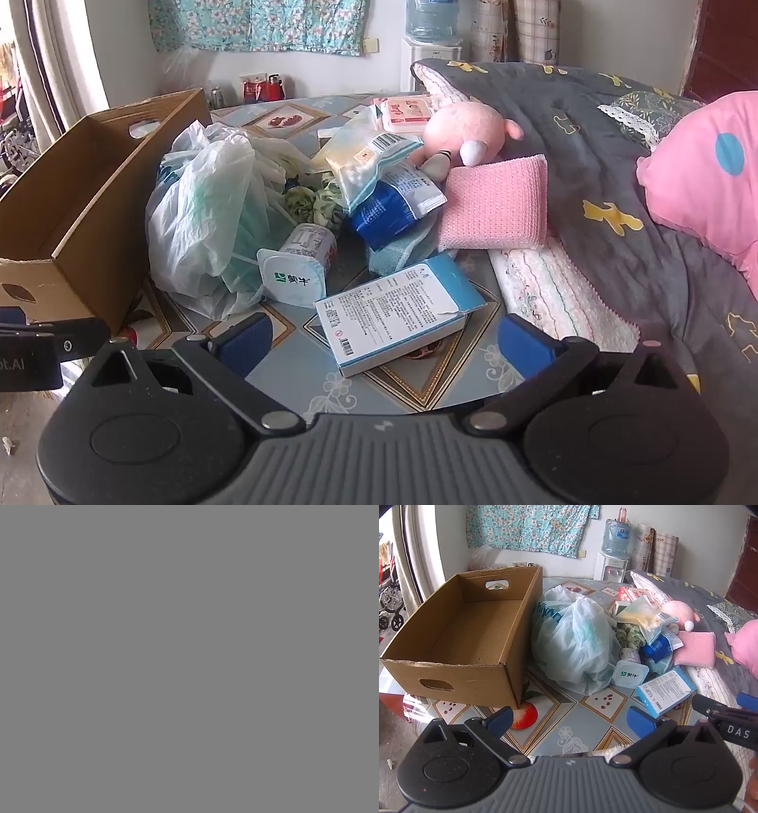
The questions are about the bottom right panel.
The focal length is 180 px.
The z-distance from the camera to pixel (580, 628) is 29 cm.
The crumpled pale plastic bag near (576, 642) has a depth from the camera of 29 cm.
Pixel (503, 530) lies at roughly 132 cm from the camera.
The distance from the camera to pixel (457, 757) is 5 cm.
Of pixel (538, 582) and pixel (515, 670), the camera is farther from pixel (538, 582).
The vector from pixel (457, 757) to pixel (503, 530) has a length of 202 cm.
